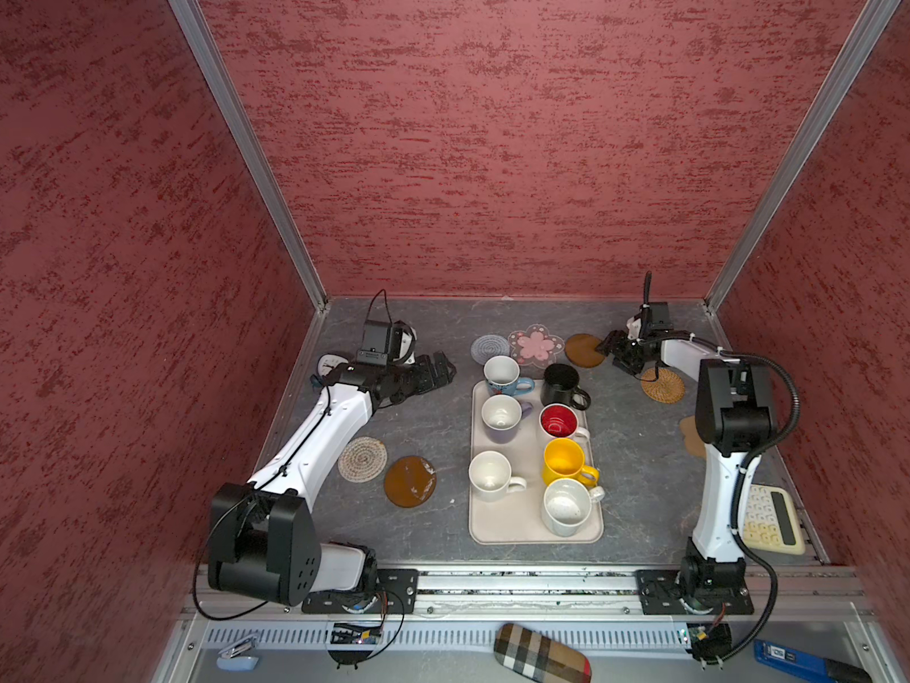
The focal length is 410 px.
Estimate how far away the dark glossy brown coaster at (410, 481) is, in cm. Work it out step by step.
Endpoints: (383, 481), (437, 481)
Physical size ≈ 11.8 cm
Size in the image = 437 - 383 = 54 px
Depth = focal length × physical size / size in the image = 410 × 11.8 / 54 = 89.6 cm
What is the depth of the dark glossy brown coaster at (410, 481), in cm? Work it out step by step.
Endpoints: (410, 455), (410, 507)
Physical size ≈ 10.9 cm
Size in the image = 507 - 455 = 52 px
Depth = focal length × physical size / size in the image = 410 × 10.9 / 52 = 85.9 cm
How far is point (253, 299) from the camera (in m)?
0.953
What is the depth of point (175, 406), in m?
0.720
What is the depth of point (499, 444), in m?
0.944
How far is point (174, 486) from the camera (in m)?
0.720
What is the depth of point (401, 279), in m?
1.222
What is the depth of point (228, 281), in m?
0.860
